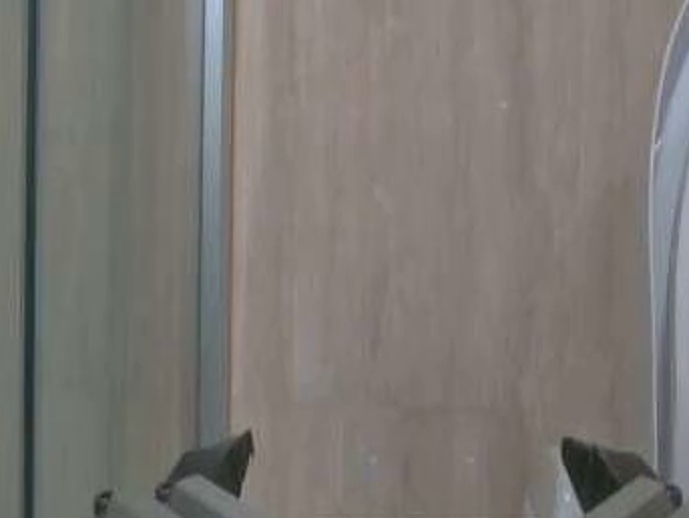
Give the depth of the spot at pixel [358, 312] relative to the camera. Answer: around 713mm
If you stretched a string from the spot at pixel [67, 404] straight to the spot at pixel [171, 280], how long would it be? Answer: around 219mm
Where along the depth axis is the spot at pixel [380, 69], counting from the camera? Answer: around 729mm
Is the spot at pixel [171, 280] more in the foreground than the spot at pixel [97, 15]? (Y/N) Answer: N
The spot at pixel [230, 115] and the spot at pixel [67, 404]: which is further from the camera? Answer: the spot at pixel [230, 115]
